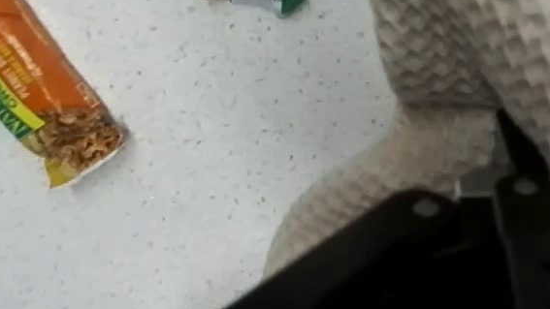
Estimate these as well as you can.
From where the picture was taken, point (540, 223) is about 110 millimetres away.
distance from point (202, 235) to point (48, 39) is roughly 136 millimetres
Of point (36, 59) and point (74, 295), the one with the larger depth is point (74, 295).
Between point (202, 235) and point (471, 136), the greater distance from the camera belongs to point (202, 235).
The distance from the camera to point (48, 39) is 400 millimetres.
